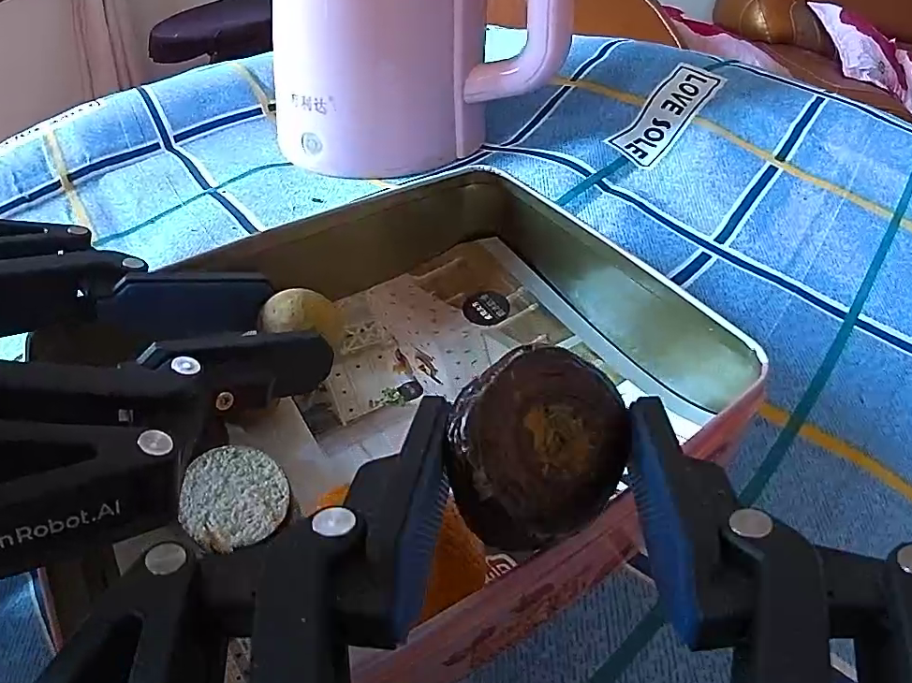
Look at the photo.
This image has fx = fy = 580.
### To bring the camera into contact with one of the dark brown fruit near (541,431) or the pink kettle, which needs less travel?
The dark brown fruit

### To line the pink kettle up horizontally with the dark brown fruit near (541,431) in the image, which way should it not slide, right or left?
Left

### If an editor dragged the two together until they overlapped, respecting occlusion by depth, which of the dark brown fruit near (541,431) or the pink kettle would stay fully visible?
The dark brown fruit

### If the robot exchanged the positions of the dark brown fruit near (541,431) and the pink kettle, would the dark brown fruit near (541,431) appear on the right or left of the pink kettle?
Left

